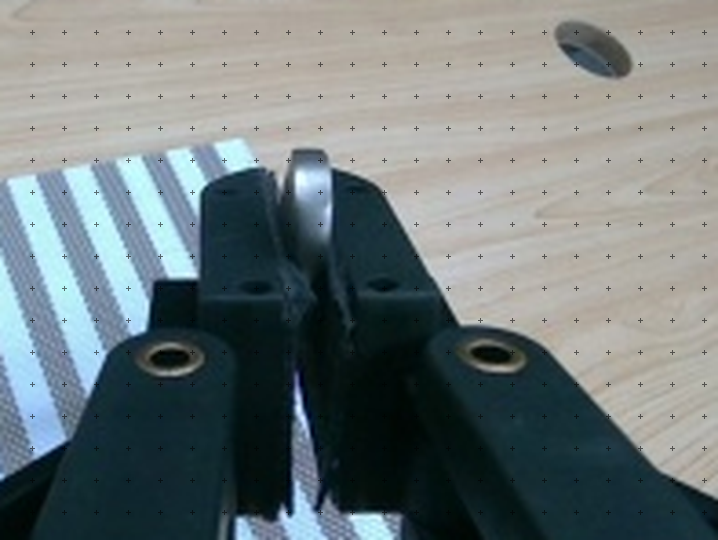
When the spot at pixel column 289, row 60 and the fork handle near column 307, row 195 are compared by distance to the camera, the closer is the fork handle near column 307, row 195.
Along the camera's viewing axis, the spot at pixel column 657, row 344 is 36.7 cm out.
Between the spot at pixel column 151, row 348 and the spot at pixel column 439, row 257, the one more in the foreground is the spot at pixel column 151, row 348.
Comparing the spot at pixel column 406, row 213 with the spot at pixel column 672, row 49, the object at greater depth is the spot at pixel column 672, row 49.
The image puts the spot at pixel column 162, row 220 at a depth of 31.0 cm.
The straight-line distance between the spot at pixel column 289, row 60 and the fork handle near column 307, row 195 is 31.1 cm.
